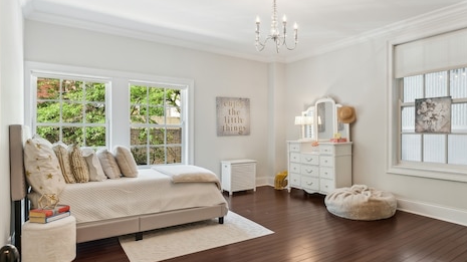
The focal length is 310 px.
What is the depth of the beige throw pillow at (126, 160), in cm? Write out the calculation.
Endpoints: (119, 145), (132, 177)
Actual size ≈ 40.5 cm
Size in the image = √((132 - 119)² + (177 - 145)²) = 35 px
Depth = focal length × actual size / size in the image = 310 × 40.5 / 35 = 358.7 cm
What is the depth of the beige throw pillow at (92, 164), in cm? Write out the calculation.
Endpoints: (89, 147), (98, 181)
Actual size ≈ 38.4 cm
Size in the image = √((98 - 89)² + (181 - 147)²) = 35 px
Depth = focal length × actual size / size in the image = 310 × 38.4 / 35 = 340.1 cm
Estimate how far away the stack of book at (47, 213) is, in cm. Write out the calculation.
Endpoints: (28, 218), (70, 211)
Actual size ≈ 34.7 cm
Size in the image = √((70 - 28)² + (218 - 211)²) = 43 px
Depth = focal length × actual size / size in the image = 310 × 34.7 / 43 = 250.2 cm
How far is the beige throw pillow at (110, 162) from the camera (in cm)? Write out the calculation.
Endpoints: (102, 149), (115, 179)
Actual size ≈ 37.4 cm
Size in the image = √((115 - 102)² + (179 - 149)²) = 33 px
Depth = focal length × actual size / size in the image = 310 × 37.4 / 33 = 351.3 cm
